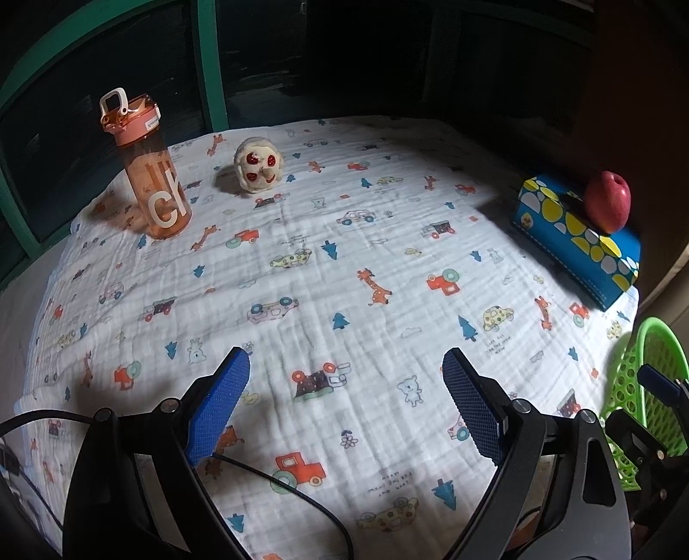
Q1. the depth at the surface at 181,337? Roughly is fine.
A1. Approx. 233mm

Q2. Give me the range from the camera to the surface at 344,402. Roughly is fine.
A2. Approx. 204mm

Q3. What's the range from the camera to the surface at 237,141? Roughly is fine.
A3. Approx. 474mm

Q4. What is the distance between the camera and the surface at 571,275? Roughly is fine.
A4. Approx. 290mm

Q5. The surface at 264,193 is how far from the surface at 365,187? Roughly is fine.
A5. Approx. 163mm

